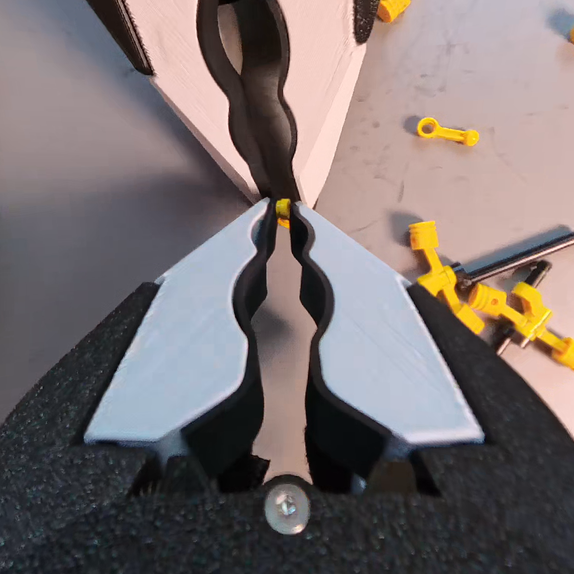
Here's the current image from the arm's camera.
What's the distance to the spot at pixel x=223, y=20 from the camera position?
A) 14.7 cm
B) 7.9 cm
A)
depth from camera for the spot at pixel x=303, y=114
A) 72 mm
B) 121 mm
B)
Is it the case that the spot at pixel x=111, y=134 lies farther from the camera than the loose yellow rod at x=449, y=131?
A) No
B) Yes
B)
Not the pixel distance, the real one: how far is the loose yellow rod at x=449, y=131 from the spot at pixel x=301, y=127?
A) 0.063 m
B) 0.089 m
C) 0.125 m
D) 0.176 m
A)
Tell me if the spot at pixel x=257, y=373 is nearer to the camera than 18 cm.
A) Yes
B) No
A)
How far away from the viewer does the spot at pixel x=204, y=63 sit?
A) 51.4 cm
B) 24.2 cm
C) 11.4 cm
C)
